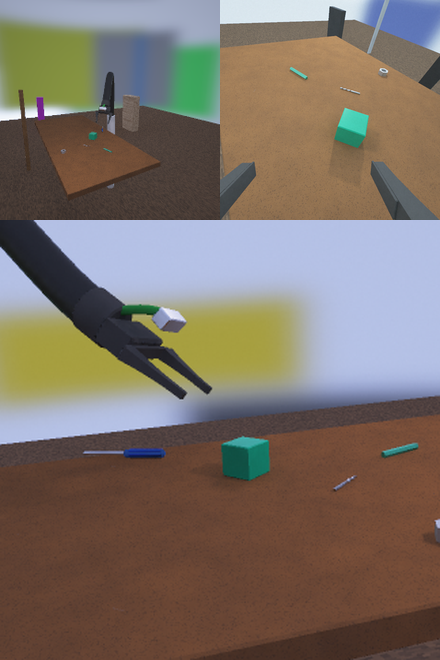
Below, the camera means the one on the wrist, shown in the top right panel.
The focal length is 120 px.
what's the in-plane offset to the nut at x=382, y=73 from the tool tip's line 18.5 cm to the right, 10.0 cm up.
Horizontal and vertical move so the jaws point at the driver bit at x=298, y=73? 7.0 cm to the left, 9.5 cm up.
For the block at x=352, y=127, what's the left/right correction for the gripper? 4.8 cm to the right.
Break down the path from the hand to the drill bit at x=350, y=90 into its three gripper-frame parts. 6.9 cm to the right, 4.8 cm up, 23.0 cm forward.
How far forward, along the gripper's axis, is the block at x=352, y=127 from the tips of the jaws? Roughly 9.2 cm.
